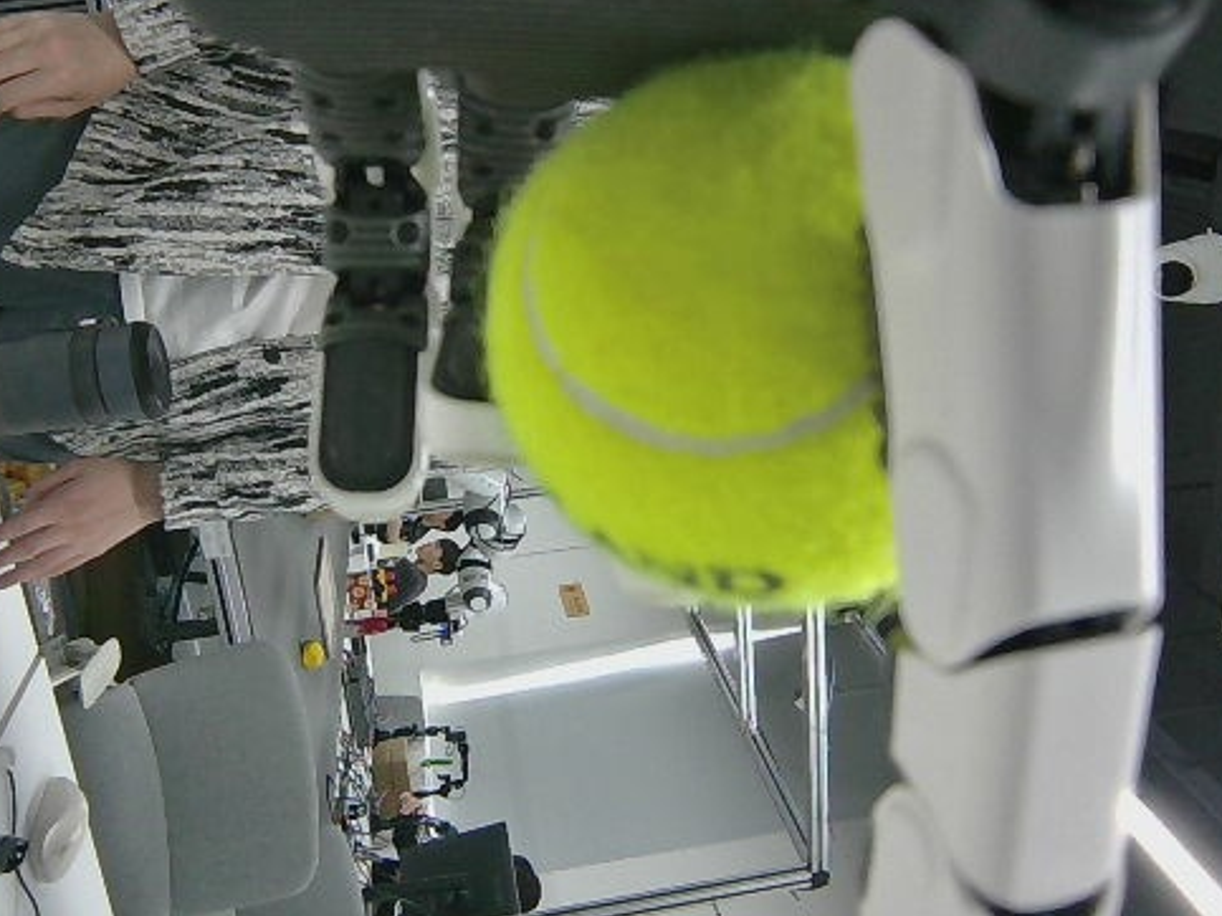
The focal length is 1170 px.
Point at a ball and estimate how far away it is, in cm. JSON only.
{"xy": [684, 330], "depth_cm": 9.5}
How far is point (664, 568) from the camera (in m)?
0.104
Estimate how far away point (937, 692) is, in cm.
8.2
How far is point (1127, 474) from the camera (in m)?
0.075
